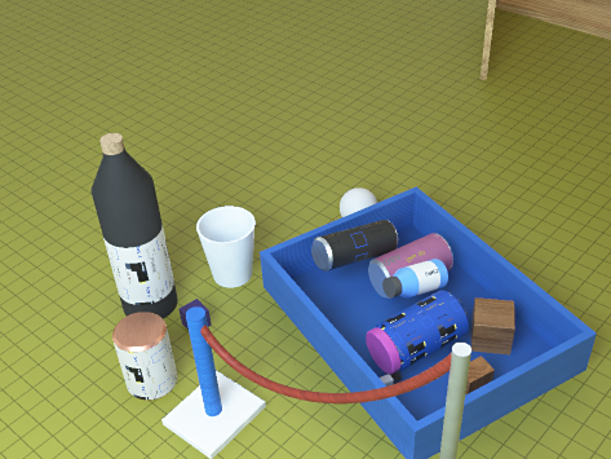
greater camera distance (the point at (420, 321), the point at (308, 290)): the point at (308, 290)
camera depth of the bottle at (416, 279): 1174 mm
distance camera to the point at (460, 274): 1294 mm
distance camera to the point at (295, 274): 1302 mm
